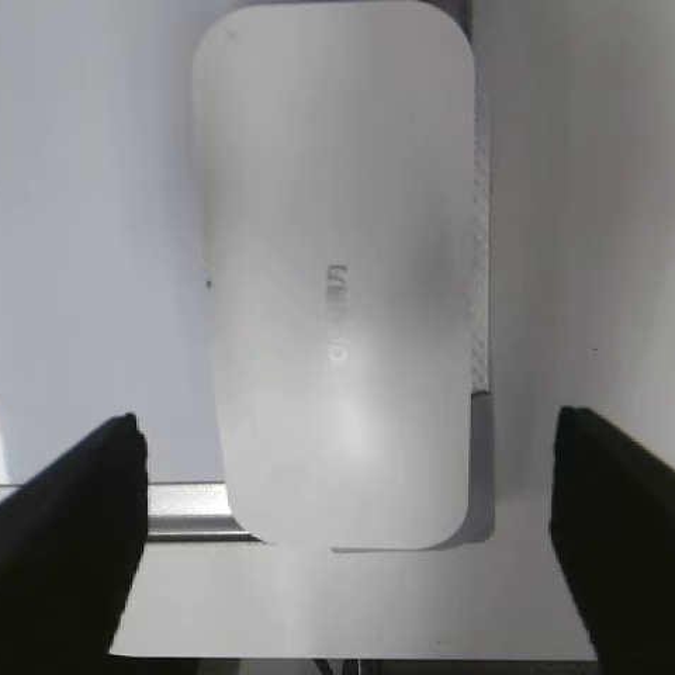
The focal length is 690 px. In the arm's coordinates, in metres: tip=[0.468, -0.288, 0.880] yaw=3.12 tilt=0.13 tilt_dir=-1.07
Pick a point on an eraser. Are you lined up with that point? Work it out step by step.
Eraser: at (338, 267)
Where the gripper would land: (356, 355)
Error right in the image ≈ -0.004 m
Error up in the image ≈ 0.021 m
Image right, in the arm's axes = (cos(yaw), sin(yaw)) = (cos(3.12), sin(3.12)) = (-1.000, 0.022)
Image up, in the arm's axes = (-sin(yaw), cos(yaw)) = (-0.022, -1.000)
Move = error right * image right + error up * image up = -0.004 * (-1.000, 0.022) + 0.021 * (-0.022, -1.000) = (0.004, -0.021) m
New position = tip + move = (0.468, -0.288) + (0.004, -0.021) = (0.472, -0.309) m
Distance to move = sqrt(0.004^2 + (-0.021)^2) = 0.021 m
Lined up (within 0.02 m)? 0.021 >= 0.02, so no
